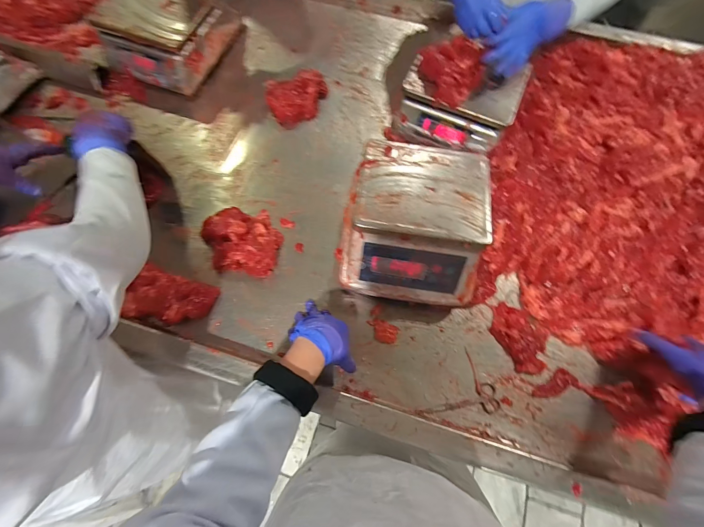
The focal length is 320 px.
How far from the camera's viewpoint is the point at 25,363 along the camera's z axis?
26.4 centimetres

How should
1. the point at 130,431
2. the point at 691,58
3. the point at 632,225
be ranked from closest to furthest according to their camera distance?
the point at 130,431, the point at 632,225, the point at 691,58

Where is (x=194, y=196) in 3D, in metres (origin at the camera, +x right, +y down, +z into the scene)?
(-0.323, -0.138, 0.661)

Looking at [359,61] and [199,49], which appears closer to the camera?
[199,49]

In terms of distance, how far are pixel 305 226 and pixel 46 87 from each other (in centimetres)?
73.2

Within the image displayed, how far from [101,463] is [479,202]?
632 mm

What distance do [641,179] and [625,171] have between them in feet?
0.099

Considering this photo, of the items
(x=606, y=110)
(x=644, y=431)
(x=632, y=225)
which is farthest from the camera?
(x=606, y=110)

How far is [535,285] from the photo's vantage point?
596mm

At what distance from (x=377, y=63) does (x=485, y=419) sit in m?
0.819

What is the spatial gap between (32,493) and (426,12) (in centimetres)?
113.7

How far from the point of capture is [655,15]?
1.738 meters

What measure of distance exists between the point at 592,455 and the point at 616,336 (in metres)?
0.199

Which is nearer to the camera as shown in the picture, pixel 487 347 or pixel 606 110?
pixel 487 347

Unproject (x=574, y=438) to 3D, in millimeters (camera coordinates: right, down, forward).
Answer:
(356, 280, 516)

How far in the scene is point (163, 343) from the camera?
0.507 m

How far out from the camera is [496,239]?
1.988 feet

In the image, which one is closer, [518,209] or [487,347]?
[487,347]

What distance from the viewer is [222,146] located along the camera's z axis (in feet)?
2.360

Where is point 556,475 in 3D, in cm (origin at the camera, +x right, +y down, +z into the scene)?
(29.2, 30.2, 46.0)

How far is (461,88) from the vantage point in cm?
61.6

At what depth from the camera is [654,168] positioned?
2.002 feet

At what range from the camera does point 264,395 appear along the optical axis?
35.6cm
